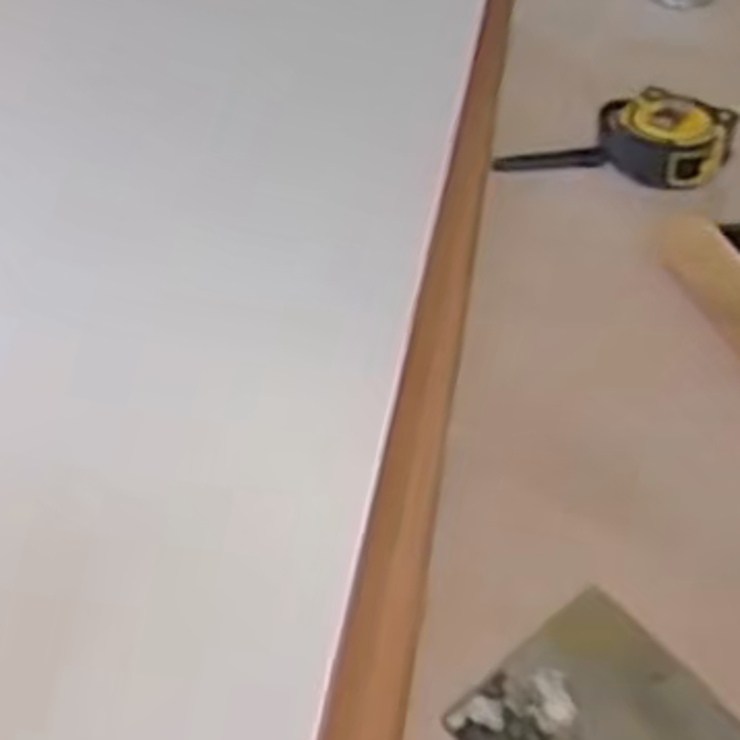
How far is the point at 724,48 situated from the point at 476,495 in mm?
535

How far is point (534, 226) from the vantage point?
771mm

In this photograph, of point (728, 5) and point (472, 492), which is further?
point (728, 5)

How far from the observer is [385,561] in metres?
0.56

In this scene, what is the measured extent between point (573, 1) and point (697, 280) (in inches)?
15.45

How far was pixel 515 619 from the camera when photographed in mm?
546

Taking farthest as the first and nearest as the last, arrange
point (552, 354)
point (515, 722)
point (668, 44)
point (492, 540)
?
point (668, 44)
point (552, 354)
point (492, 540)
point (515, 722)

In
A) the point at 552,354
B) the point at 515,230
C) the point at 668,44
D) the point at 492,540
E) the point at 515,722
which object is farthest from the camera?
the point at 668,44

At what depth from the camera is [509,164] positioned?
818 mm

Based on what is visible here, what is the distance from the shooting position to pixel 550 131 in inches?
39.09

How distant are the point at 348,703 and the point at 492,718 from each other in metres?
0.06

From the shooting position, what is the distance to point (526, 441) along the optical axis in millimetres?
638

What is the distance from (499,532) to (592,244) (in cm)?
24.1

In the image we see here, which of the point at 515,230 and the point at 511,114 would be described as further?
the point at 511,114

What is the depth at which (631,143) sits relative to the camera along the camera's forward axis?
801mm

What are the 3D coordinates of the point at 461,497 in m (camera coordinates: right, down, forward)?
(0.044, 0.061, 0.603)

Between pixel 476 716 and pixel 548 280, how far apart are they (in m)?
0.31

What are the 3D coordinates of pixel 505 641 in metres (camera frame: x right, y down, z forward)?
(0.058, 0.117, 0.537)

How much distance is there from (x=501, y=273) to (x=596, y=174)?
0.356 ft

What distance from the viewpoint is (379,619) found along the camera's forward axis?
0.54 m

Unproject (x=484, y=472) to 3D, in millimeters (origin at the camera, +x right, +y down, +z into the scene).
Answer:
(57, 51, 619)

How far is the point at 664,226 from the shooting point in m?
0.76

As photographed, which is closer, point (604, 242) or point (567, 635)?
point (567, 635)
